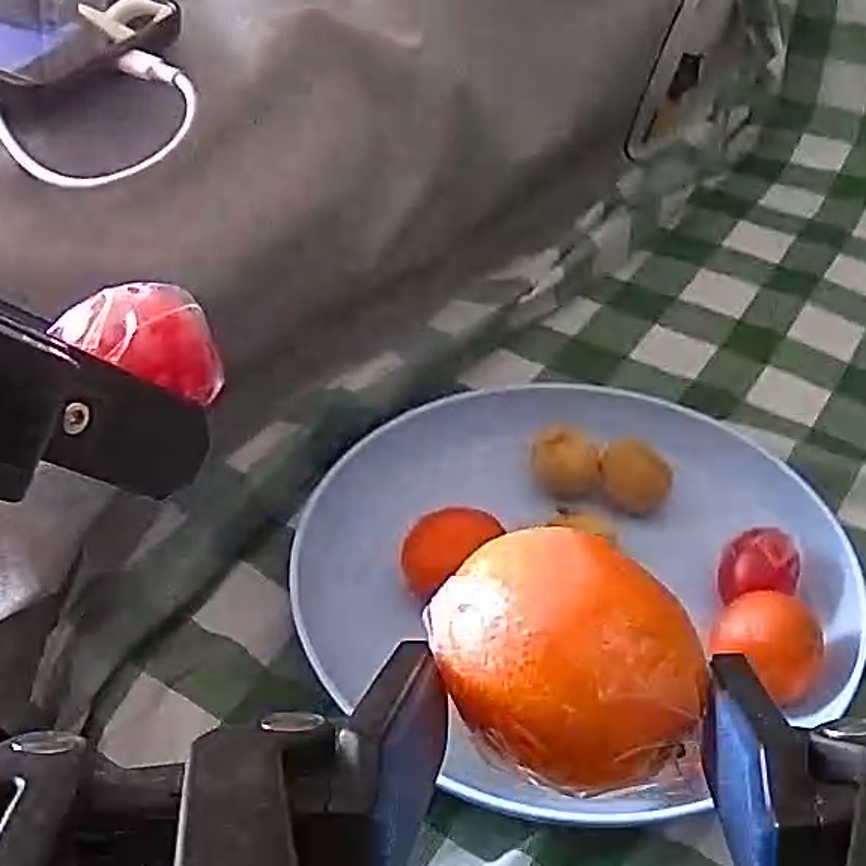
Should the photographer's focus distance for the orange fruit at (566, 654) be set nearer or farther compared with that for the red fruit at (148, 330)? nearer
If the orange fruit at (566, 654) started tipping sideways toward the red fruit at (148, 330), which side of the orange fruit at (566, 654), right or left as the camera sees it, would need a brace? left
In a top-bottom mirrored copy of this photo, which side shows the orange fruit at (566, 654), right or left? right
Someone sharing the camera's viewpoint is told to glance toward the red fruit at (148, 330). With 12 o'clock straight ahead, should they glance nearer 9 o'clock or 3 o'clock? 9 o'clock
If a flash went off at the camera, which object would its light reach first, the red fruit at (148, 330) or the orange fruit at (566, 654)? the orange fruit
